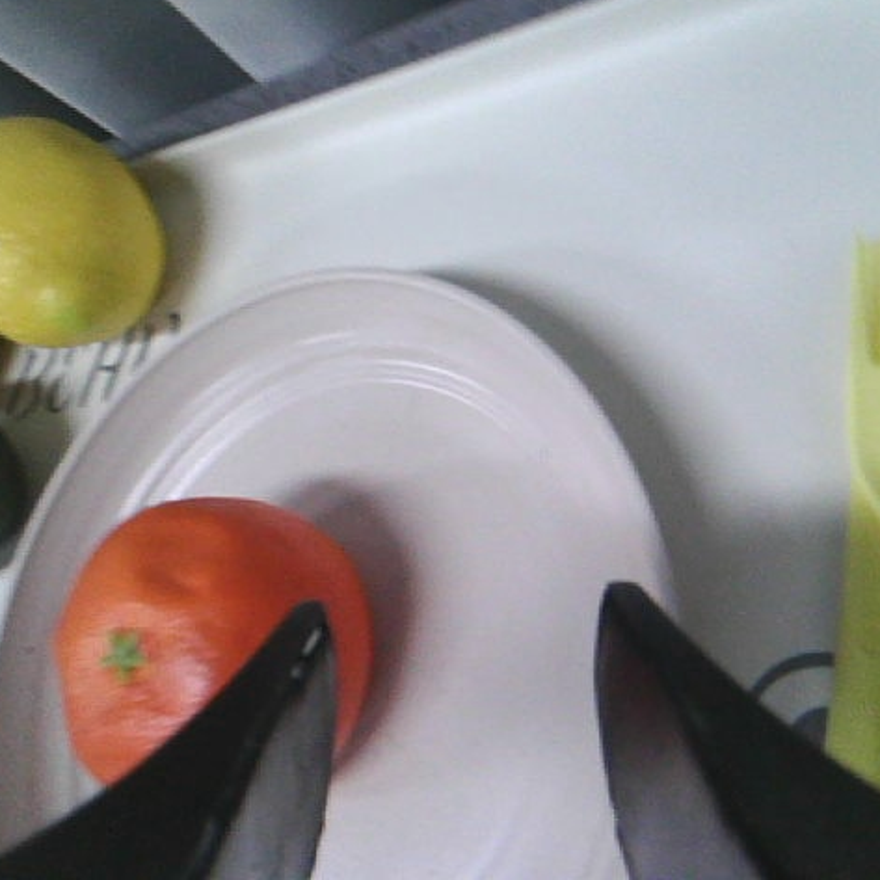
Input: is the plate @ (382,404) left or right of the tray @ (652,168) in this picture?
Output: Left
Input: In the image, is the tray @ (652,168) up or down from the plate @ (382,404)?
Output: Up
Input: Looking at this image, if the gripper moves 300 millimeters forward, will the fingertips travel beyond the plate @ (382,404)?
Output: Yes
